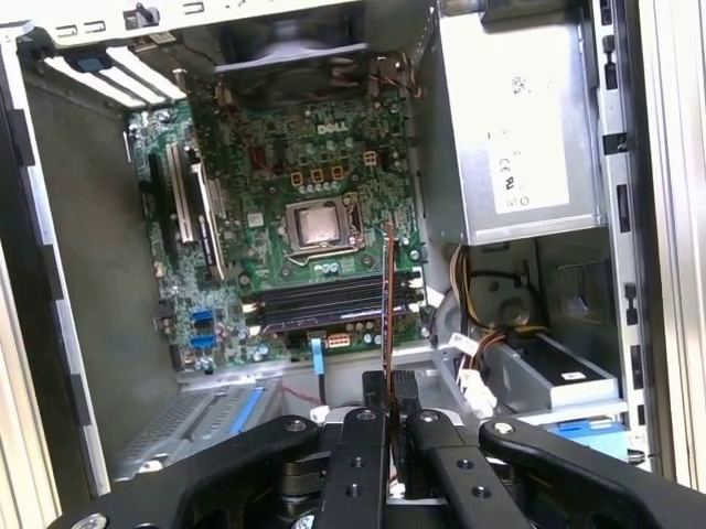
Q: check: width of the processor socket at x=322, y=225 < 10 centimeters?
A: yes
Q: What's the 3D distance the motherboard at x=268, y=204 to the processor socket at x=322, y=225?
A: 5.3 centimeters
